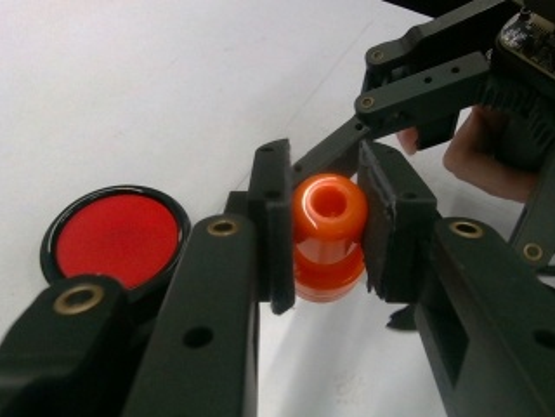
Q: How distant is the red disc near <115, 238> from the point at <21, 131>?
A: approx. 4.5 inches
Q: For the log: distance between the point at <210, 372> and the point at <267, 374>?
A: approx. 5.1 inches
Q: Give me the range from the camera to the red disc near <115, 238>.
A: approx. 7.3 inches
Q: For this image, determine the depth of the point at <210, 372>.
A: approx. 1.8 inches
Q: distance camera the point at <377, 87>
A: approx. 5.5 inches
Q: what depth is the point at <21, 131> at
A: approx. 9.3 inches
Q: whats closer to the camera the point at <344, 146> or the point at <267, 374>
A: the point at <344, 146>
